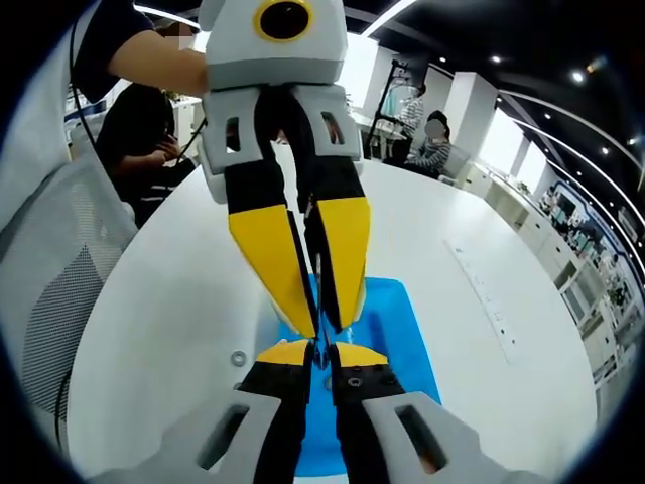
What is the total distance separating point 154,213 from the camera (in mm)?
280

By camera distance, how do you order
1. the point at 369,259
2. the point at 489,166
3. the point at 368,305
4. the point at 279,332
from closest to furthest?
the point at 279,332, the point at 368,305, the point at 369,259, the point at 489,166

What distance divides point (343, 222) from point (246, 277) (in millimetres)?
194

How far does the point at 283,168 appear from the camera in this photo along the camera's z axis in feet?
1.640

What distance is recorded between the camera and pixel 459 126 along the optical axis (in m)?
2.907

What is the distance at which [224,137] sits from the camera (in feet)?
0.256

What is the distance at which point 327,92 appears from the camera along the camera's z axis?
101 mm

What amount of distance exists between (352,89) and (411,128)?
2.538 m

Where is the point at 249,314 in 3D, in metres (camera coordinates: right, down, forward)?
(-0.076, 0.070, 0.204)

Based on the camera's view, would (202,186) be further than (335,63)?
Yes

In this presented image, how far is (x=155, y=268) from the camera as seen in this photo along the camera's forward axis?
207 millimetres

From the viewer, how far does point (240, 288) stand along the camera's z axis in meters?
0.224

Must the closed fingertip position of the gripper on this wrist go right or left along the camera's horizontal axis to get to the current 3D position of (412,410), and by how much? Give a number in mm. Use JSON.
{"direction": "right", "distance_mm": 24}

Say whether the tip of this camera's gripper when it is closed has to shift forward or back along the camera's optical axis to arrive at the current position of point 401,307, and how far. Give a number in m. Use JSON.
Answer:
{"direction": "forward", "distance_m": 0.071}

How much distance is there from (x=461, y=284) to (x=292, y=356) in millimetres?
338

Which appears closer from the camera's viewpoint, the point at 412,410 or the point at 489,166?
the point at 412,410

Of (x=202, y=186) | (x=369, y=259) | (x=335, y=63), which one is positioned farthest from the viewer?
(x=202, y=186)

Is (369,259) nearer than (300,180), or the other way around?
(300,180)

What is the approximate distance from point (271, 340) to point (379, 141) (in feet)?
7.604

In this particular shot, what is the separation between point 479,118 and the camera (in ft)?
8.919

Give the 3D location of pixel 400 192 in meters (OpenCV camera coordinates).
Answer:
(0.217, -0.152, 0.558)

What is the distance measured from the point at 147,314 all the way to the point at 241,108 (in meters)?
0.219

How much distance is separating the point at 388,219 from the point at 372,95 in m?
4.293

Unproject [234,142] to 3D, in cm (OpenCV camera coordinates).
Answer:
(-4.0, -4.6, 8.1)

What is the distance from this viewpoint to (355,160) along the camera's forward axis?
0.091m

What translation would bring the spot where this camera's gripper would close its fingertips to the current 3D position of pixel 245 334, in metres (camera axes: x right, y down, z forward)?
(-0.080, 0.024, 0.060)

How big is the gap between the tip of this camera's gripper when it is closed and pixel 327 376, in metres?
0.072
